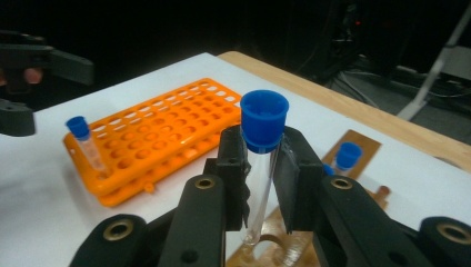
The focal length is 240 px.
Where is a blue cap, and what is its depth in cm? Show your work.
Position in the image: (263, 104)
Opposite edges: (264, 90), (264, 152)
Size in the image = 152 − 90 = 62 px
Actual size ≈ 2.0 cm
Depth = focal length × actual size / size in the image = 240 × 2.0 / 62 = 7.7 cm
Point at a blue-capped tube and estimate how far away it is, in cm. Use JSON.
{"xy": [77, 125], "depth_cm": 21.3}
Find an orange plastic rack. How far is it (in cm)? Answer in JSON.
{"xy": [158, 135], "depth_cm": 31.6}
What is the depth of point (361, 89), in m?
1.718
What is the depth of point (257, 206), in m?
0.096
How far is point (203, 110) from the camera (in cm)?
36.4
